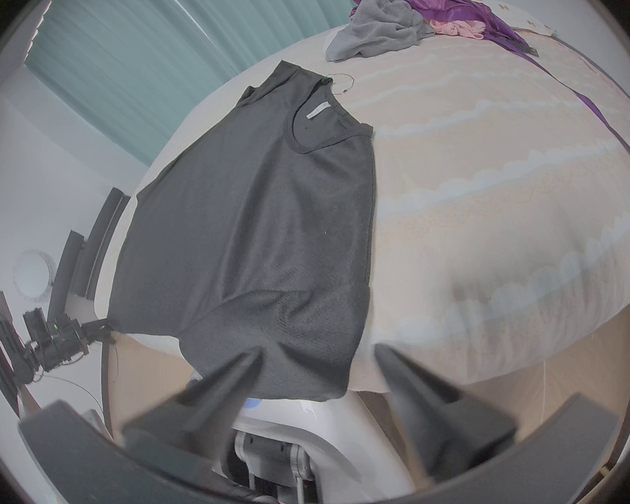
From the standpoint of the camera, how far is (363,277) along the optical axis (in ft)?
0.331

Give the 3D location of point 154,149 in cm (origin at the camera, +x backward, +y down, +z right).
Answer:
(-158.9, -120.6, -187.6)

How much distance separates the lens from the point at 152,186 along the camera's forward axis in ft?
1.377

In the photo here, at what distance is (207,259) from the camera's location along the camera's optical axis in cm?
17.1

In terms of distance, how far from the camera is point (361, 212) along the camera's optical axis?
0.383 feet

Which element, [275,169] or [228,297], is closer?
[228,297]

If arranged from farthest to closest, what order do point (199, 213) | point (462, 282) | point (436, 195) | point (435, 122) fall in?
point (199, 213)
point (435, 122)
point (436, 195)
point (462, 282)

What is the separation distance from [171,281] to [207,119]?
578mm

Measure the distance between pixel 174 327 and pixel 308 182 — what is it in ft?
0.659

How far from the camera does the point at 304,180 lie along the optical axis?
0.154 meters

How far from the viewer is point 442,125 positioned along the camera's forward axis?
126 millimetres

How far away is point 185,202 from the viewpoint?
25.4 centimetres

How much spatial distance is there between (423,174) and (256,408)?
0.382m

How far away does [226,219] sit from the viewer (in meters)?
0.182

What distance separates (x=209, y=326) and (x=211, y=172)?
8.90 inches

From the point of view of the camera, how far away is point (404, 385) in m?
0.069

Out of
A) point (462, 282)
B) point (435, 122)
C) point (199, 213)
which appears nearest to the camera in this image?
point (462, 282)

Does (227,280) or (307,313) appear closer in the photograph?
(307,313)

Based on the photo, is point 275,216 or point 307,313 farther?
point 275,216

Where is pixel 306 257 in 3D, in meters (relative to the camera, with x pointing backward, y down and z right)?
(-0.121, 0.004, -0.006)

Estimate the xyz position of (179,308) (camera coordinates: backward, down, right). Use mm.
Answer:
(-166, 60, -144)

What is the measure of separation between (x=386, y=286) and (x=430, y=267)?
27 millimetres

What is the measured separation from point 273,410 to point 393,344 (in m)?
0.273
